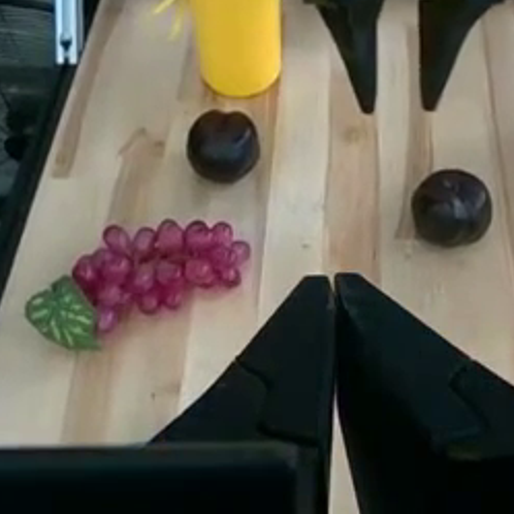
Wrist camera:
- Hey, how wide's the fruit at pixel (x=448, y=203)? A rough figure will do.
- Roughly 2 in.
